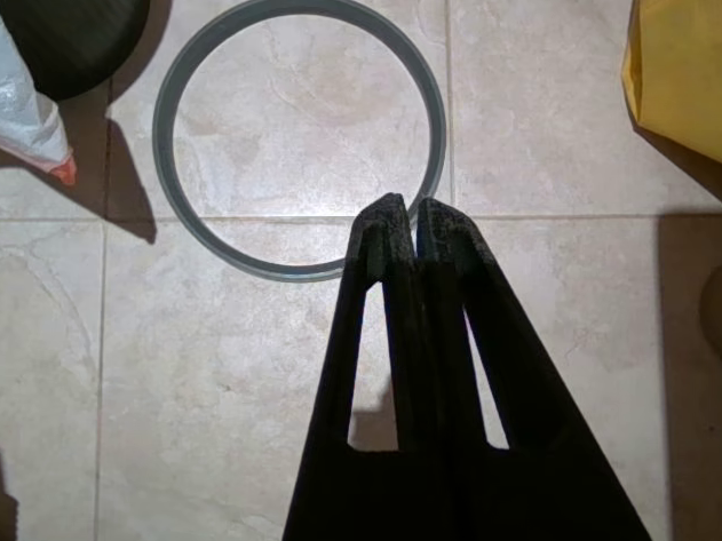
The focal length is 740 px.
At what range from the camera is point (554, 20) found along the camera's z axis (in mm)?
658

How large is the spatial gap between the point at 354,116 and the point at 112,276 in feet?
0.832

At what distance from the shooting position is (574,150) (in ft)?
2.131

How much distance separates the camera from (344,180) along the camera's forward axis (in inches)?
25.52

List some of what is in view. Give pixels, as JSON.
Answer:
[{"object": "grey ring", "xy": [303, 1]}]

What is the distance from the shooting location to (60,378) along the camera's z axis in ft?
2.078

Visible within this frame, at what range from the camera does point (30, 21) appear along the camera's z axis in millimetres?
510

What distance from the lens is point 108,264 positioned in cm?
64.2

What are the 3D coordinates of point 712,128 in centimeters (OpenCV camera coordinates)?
(27.2, -11.1, 57.0)

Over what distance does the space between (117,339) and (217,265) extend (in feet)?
0.350

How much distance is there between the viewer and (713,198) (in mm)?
647

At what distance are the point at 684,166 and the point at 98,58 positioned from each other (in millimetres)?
517

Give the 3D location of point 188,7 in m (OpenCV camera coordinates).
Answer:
(-0.158, -0.239, 0.661)

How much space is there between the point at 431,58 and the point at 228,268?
0.849ft

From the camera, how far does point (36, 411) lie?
0.631 meters
